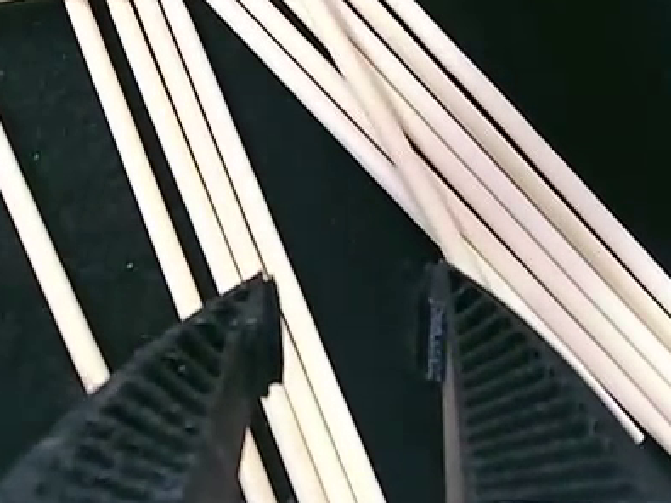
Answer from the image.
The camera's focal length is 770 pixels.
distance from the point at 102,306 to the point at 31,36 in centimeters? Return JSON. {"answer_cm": 7.1}
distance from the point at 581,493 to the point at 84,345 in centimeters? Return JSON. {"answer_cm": 11.9}
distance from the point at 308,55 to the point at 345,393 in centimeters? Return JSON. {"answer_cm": 8.2}
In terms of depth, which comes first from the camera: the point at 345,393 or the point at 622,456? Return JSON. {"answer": "point at 622,456"}
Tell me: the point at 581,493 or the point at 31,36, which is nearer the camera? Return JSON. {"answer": "point at 581,493"}
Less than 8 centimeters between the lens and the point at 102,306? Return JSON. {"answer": false}
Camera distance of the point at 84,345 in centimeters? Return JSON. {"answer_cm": 17.3}
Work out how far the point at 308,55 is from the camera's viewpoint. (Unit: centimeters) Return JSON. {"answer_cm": 19.0}
